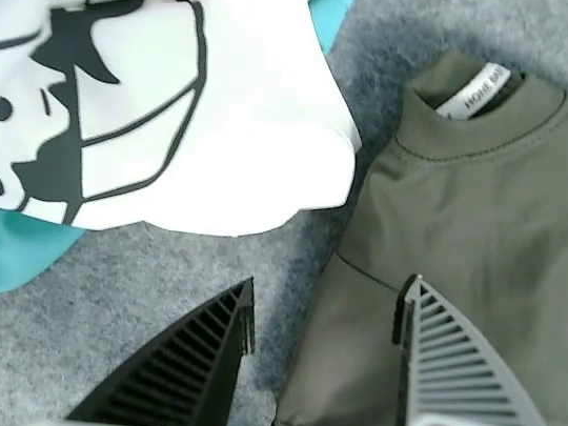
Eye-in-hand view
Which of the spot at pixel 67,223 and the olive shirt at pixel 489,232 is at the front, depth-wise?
spot at pixel 67,223
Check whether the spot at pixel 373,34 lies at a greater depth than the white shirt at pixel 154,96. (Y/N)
Y
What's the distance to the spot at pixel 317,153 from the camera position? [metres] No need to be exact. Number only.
0.18
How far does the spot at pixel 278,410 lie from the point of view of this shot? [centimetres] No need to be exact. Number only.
24
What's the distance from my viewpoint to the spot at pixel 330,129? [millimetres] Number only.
176
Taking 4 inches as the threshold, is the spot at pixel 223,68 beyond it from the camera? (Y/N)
Y
